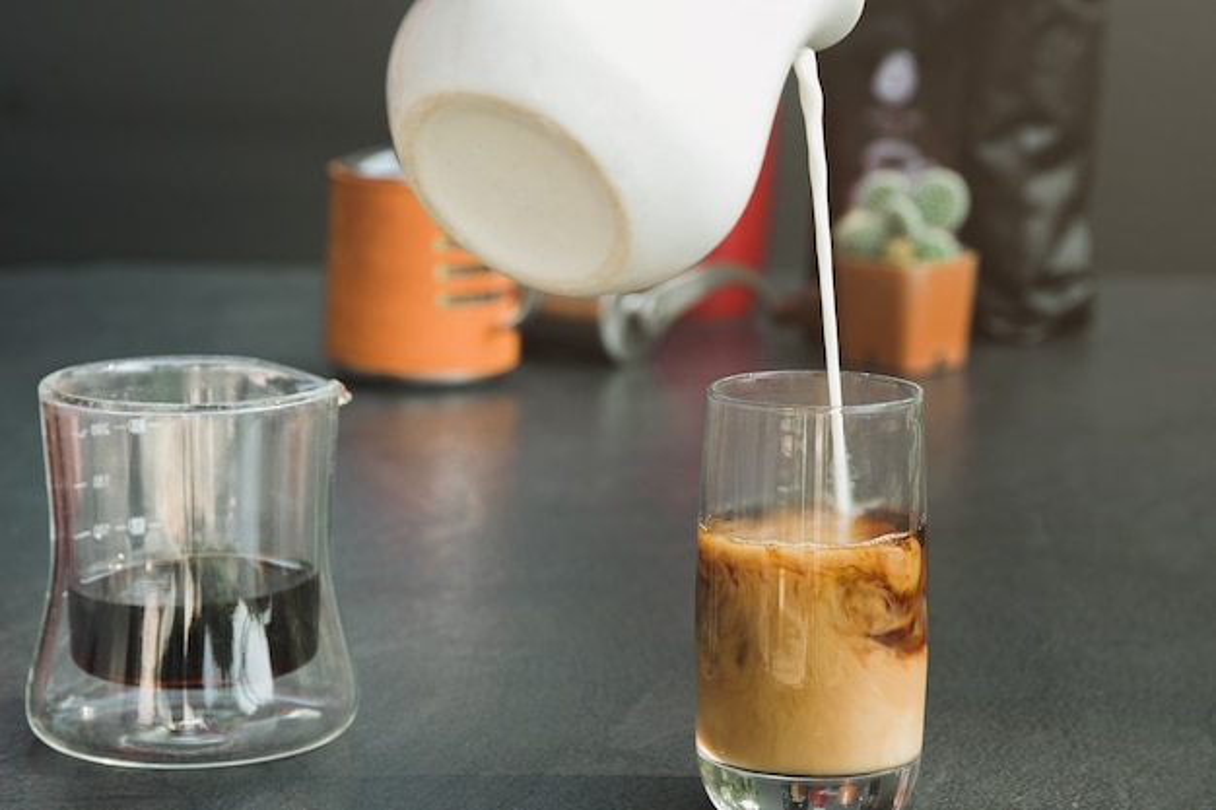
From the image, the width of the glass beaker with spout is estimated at 8 cm.
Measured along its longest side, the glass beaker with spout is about 12 cm.
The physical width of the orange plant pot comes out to 6 cm.
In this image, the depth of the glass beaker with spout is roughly 93 cm.
